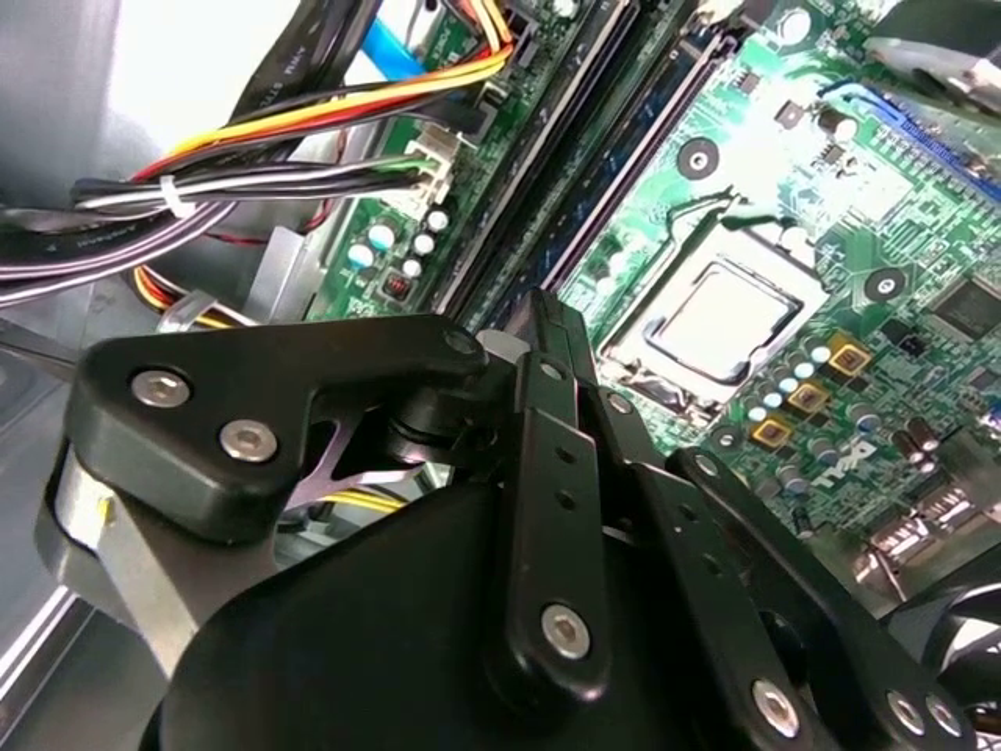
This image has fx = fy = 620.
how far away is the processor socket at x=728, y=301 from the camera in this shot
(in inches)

7.7

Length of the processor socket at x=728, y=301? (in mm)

73

